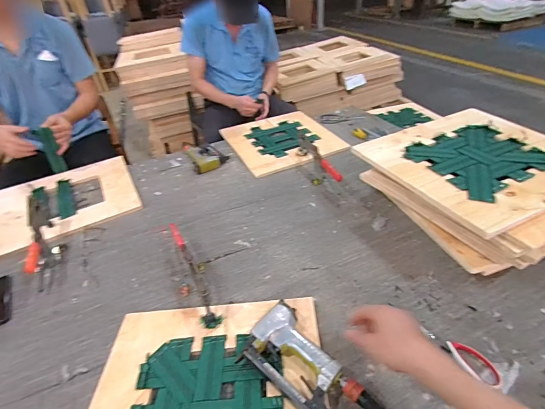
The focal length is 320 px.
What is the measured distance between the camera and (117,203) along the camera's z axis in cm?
105.3

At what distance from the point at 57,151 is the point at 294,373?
3.658 feet

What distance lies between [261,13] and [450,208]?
132.5 cm

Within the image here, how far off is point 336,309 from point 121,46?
2.193 metres

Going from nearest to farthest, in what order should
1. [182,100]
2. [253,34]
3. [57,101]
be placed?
[57,101]
[253,34]
[182,100]

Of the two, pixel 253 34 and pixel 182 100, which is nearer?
pixel 253 34

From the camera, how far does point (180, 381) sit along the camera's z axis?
57.3cm

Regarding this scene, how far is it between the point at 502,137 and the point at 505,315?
451 mm

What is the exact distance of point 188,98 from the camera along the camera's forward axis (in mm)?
1852

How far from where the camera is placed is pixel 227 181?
1.127 meters

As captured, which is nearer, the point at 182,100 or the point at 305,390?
the point at 305,390

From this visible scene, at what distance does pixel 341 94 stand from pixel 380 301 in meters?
1.958

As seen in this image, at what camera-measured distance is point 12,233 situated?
3.149 feet

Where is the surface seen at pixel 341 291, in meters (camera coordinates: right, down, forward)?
(0.153, 0.194, 0.717)

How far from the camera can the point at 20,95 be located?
1.275 m

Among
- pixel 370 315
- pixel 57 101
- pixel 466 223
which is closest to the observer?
pixel 370 315

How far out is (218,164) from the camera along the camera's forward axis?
1.201m

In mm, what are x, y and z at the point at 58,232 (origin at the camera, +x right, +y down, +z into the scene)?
(-621, 80, 934)

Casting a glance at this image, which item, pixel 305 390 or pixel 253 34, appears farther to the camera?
pixel 253 34

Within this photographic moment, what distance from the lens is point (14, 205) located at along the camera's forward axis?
3.435ft

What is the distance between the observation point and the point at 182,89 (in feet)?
6.118

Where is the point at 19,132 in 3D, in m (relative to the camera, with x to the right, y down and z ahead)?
(-0.874, -0.248, 1.111)

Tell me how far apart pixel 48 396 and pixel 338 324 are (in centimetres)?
55.5
